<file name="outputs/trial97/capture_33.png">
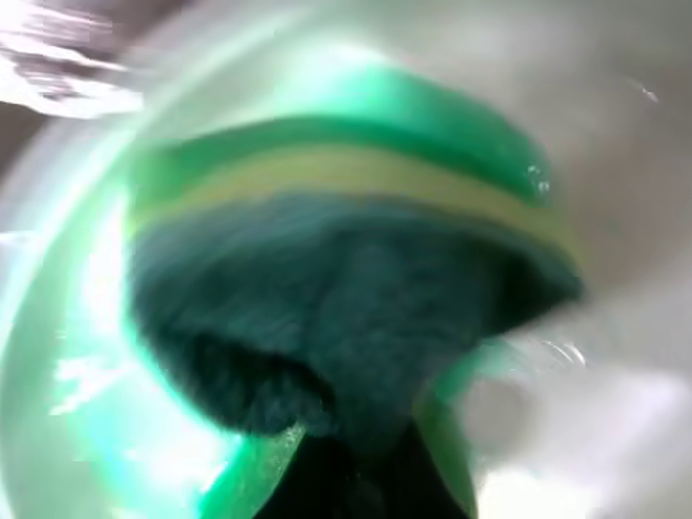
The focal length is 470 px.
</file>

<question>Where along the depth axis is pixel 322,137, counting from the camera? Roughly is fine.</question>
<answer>I'd estimate 8 centimetres.</answer>
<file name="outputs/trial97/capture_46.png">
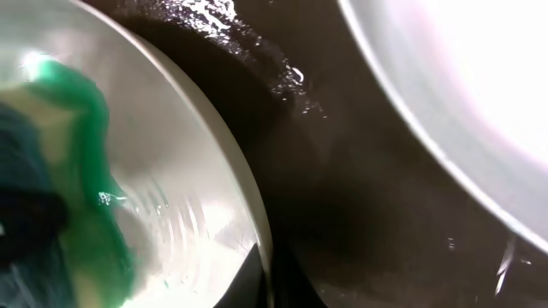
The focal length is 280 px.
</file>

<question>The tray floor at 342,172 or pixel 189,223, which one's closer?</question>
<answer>Looks like the tray floor at 342,172.</answer>
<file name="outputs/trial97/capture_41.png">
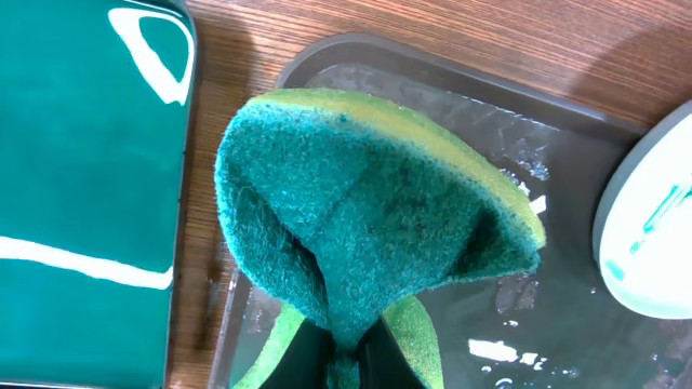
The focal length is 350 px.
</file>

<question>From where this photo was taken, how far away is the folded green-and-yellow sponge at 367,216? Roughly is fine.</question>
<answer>Close to 7 centimetres.</answer>
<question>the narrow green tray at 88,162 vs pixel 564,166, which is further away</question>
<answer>The farther one is pixel 564,166.</answer>
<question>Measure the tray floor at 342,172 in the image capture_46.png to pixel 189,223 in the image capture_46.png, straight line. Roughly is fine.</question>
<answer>Around 6 centimetres.</answer>
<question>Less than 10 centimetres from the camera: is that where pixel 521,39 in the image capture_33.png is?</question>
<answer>yes</answer>
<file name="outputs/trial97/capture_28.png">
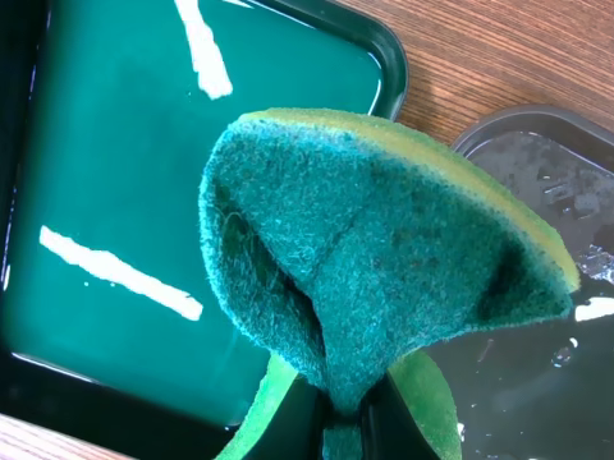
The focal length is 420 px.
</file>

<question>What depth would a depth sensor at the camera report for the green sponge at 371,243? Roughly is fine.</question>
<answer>About 7 centimetres from the camera.</answer>
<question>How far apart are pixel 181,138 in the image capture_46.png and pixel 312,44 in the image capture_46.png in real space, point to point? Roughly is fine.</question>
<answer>Estimated: 5 centimetres.</answer>
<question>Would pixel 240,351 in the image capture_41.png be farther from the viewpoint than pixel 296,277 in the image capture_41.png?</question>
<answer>yes</answer>
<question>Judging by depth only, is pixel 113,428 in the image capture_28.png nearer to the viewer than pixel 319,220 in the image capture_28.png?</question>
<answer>no</answer>
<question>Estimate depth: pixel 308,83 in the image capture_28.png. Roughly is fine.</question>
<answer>Roughly 21 centimetres from the viewpoint.</answer>
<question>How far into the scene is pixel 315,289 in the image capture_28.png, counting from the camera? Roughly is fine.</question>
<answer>Roughly 7 centimetres.</answer>
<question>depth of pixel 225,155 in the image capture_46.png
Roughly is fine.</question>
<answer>Depth: 9 centimetres.</answer>
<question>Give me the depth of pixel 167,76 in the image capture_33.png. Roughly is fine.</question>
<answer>7 centimetres, roughly.</answer>
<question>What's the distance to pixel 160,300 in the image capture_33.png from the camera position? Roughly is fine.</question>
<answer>The camera is 9 centimetres from pixel 160,300 in the image capture_33.png.</answer>
